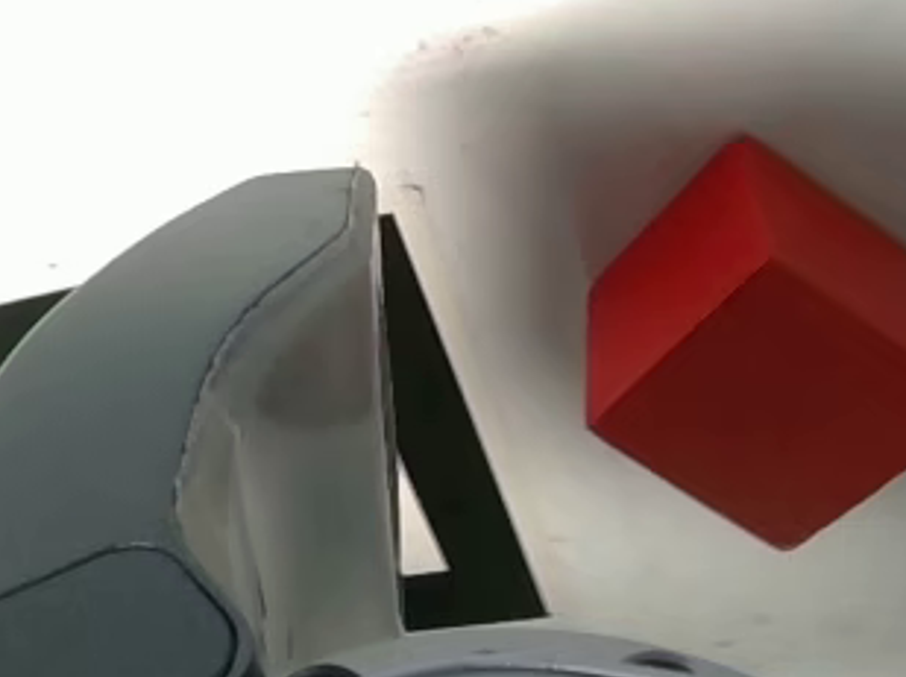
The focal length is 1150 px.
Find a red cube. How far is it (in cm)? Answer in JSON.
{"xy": [781, 338], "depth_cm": 15.8}
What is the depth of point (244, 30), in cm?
19.0
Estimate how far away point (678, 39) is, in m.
0.178
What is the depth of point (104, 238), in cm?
21.8
